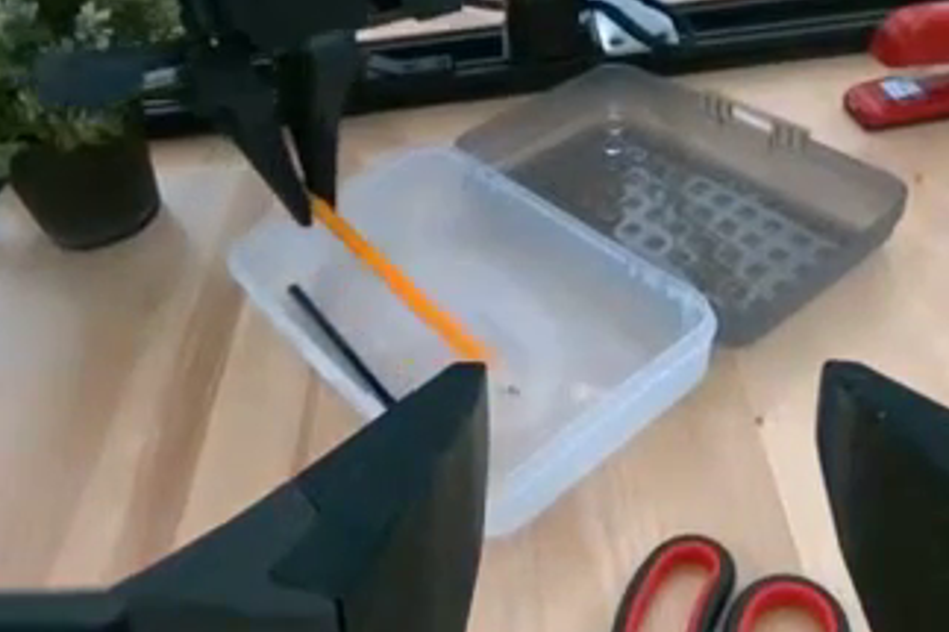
**hmm, the dark pencil at pixel [339, 345]... left of my hand or right?**
left

**How far past the fingertips, in the pointing direction, is the dark pencil at pixel [339, 345]?**
11.8 inches

